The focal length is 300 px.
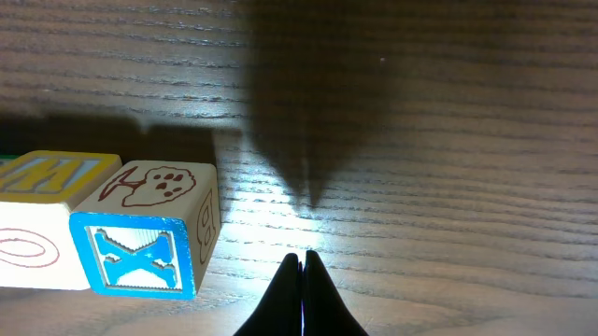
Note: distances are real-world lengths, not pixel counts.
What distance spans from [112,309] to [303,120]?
0.122 meters

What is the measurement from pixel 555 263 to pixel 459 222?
4.6 cm

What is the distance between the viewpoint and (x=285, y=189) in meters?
0.105

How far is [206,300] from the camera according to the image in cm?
13.0

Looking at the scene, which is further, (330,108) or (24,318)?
(24,318)

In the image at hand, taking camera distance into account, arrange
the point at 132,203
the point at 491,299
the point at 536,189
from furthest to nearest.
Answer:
1. the point at 491,299
2. the point at 536,189
3. the point at 132,203

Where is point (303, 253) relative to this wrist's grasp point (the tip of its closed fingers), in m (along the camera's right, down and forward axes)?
(0.003, -0.001, 0.022)

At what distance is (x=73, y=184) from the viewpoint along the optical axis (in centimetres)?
8.3

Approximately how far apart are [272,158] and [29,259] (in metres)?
0.073

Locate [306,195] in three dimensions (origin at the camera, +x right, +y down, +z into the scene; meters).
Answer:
(0.003, 0.010, 0.106)

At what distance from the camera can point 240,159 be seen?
100 millimetres

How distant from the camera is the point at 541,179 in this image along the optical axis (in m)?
0.101

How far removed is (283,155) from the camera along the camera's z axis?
9.9 cm

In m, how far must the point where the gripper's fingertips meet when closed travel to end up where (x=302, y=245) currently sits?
0.022

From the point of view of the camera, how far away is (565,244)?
0.369 ft

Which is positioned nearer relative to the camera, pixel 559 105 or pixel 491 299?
pixel 559 105

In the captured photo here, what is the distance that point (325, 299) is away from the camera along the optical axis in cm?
6.4

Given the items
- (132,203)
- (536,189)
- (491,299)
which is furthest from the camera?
(491,299)

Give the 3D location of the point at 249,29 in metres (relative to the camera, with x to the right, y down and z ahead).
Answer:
(-0.013, -0.037, 0.082)

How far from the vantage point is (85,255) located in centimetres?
8.0

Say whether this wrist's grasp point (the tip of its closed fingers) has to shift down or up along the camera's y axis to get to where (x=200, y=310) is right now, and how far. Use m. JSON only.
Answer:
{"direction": "down", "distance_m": 0.029}

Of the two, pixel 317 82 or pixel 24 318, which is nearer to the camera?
pixel 317 82

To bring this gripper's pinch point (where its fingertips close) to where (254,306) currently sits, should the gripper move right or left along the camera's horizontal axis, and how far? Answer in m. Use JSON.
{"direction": "left", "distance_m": 0.018}

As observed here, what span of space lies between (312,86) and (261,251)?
6.6 centimetres

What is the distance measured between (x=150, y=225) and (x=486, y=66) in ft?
0.330

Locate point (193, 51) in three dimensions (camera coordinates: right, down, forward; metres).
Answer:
(-0.029, -0.032, 0.085)

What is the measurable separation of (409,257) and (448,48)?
0.248 ft
